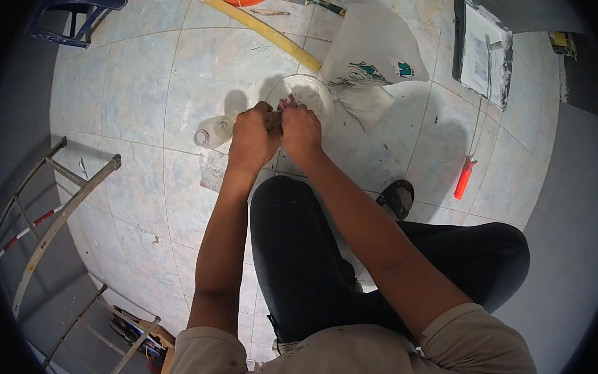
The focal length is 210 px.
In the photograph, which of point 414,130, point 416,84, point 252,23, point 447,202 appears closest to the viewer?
point 252,23

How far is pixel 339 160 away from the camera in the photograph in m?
0.586

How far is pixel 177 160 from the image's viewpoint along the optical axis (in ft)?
1.936

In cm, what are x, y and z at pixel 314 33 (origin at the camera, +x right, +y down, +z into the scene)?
(3.9, -40.8, 44.2)

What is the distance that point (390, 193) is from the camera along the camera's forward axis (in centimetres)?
58.4

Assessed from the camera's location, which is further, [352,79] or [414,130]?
[414,130]

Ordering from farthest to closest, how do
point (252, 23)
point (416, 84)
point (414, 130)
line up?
point (414, 130) > point (416, 84) > point (252, 23)

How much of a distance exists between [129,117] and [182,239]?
0.514m

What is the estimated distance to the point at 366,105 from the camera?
485 millimetres

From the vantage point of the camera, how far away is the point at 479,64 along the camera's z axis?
1.293ft

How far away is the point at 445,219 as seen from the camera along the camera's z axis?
2.132 feet

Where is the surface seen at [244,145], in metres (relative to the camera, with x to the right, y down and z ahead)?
(-0.088, -0.066, 0.321)

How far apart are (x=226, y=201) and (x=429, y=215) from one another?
26.66 inches

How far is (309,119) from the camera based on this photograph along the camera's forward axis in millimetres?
386

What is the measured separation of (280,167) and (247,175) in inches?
10.90

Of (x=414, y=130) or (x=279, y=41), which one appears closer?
(x=279, y=41)

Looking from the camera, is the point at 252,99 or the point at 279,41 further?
the point at 252,99

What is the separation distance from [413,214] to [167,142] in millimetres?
864

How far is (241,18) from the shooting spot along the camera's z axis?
405 millimetres

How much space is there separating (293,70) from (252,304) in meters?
0.970

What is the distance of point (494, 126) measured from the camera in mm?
502

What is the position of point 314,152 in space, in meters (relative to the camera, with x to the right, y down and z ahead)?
(0.029, -0.064, 0.380)

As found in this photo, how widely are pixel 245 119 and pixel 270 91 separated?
0.231 meters
